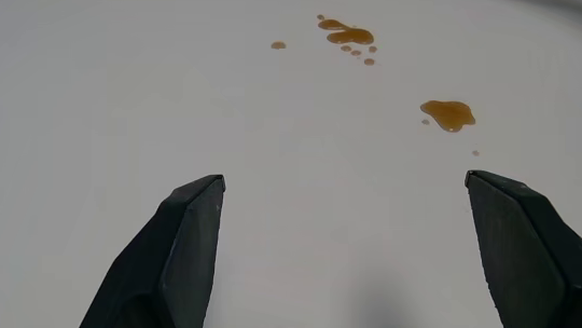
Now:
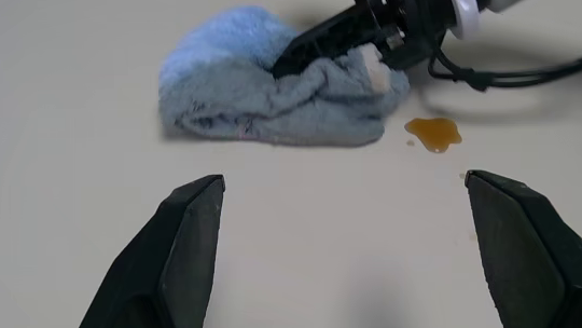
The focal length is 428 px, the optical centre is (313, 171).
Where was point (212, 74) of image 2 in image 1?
moved
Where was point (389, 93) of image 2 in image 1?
moved
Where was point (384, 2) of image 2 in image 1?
moved
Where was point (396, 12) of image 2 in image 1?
moved
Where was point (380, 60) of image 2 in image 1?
moved
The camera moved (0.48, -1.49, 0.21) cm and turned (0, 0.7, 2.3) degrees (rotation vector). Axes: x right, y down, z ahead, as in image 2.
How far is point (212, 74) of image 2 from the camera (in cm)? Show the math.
Same point in image 1: it moved, so can't triangulate
Depth ≈ 26.1 cm
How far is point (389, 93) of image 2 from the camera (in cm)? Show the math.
Same point in image 1: it moved, so can't triangulate
Depth ≈ 27.0 cm
